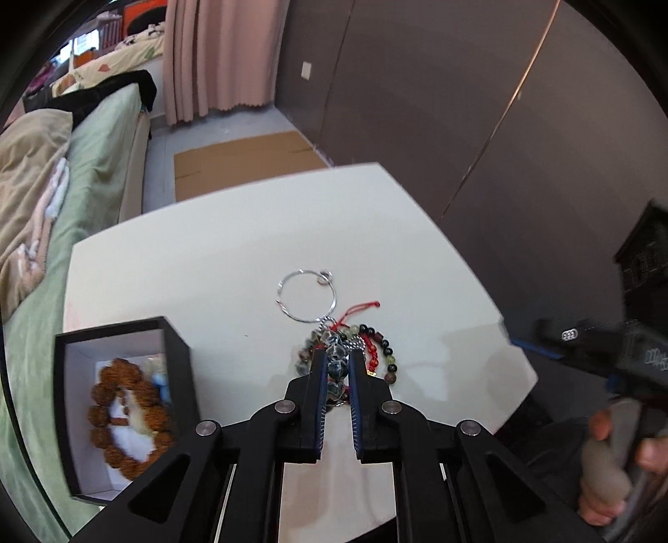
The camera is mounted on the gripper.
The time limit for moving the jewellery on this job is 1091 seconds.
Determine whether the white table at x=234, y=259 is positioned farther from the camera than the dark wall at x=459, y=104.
No.
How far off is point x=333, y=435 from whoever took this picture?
16.8 centimeters.
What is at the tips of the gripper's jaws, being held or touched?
A bunch of beaded bracelets
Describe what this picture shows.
A black two-jawed gripper reaches over a white table toward a pile of bracelets, with a black box holding a brown beaded bracelet to the left and a bed and pink curtain in the background.
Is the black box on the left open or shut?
The black box is open.
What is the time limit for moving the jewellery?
The time limit is 1091 seconds.
